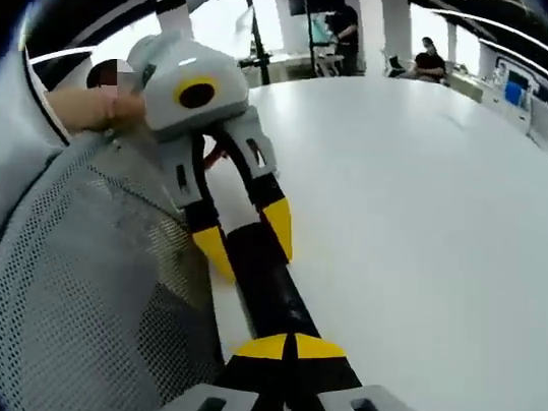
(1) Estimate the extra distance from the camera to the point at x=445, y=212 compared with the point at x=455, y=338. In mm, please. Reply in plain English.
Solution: Seen from the camera, the point at x=445, y=212 lies further off than the point at x=455, y=338 by about 87 millimetres.
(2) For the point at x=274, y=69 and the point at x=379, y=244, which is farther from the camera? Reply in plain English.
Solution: Between the point at x=274, y=69 and the point at x=379, y=244, the one lying at greater depth is the point at x=274, y=69.
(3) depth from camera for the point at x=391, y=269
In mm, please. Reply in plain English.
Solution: The photo places the point at x=391, y=269 at a depth of 151 millimetres.
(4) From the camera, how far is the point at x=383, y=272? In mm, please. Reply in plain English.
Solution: The distance from the camera to the point at x=383, y=272 is 151 millimetres.
